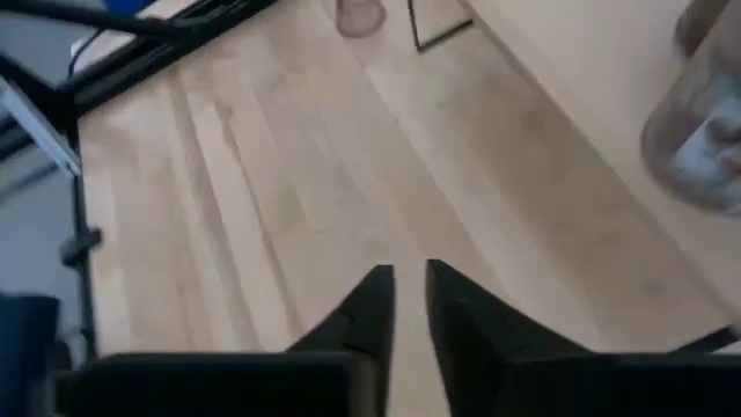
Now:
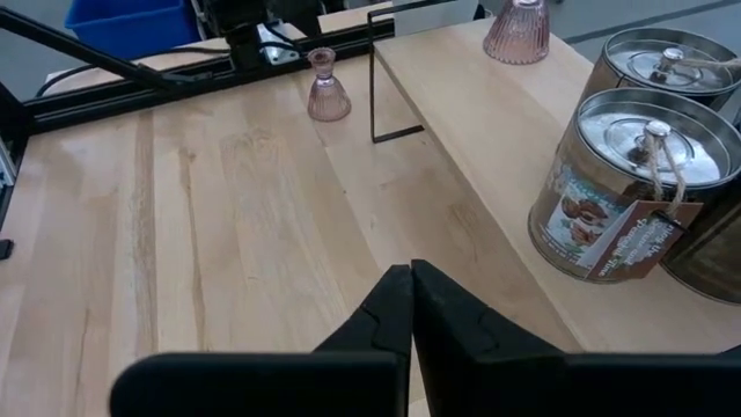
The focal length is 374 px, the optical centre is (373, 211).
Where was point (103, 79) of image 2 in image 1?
[119, 41]
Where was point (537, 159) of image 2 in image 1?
[648, 50]
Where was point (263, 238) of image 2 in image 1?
[321, 187]
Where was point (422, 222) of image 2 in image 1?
[490, 141]
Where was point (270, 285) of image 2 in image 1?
[339, 237]
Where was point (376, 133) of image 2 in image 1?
[421, 39]
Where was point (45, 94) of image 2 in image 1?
[76, 72]
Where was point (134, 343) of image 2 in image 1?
[228, 309]
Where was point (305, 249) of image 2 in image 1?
[366, 193]
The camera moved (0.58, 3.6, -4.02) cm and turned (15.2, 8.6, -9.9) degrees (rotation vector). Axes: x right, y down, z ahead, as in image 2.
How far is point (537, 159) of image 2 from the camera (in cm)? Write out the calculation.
In image 1: (648, 50)
Lens distortion: small
Corrected for the turn = (648, 50) rotated by (-15.2, -8.6, 9.9) degrees = (569, 204)
Disparity in y = 204 - 159 = 45 px
Pixels from centre = 204 - 211 = -7 px
Depth = (focal length * move down - pixels from centre * move ahead) / disparity = (374 * 3.6 - (-7) * (-4.02)) / 45 = (1346.4 - 28.14) / 45 = 1318.26 / 45 = 29.3 cm
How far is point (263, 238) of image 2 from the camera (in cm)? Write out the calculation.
In image 1: (321, 187)
Lens distortion: small
Corrected for the turn = (321, 187) rotated by (-15.2, -8.6, 9.9) degrees = (257, 274)
Disparity in y = 274 - 238 = 36 px
Pixels from centre = 274 - 211 = 63 px
Depth = (focal length * move down - pixels from centre * move ahead) / disparity = (374 * 3.6 - 63 * (-4.02)) / 36 = (1346.4 - (-253.26)) / 36 = 1599.66 / 36 = 44.4 cm
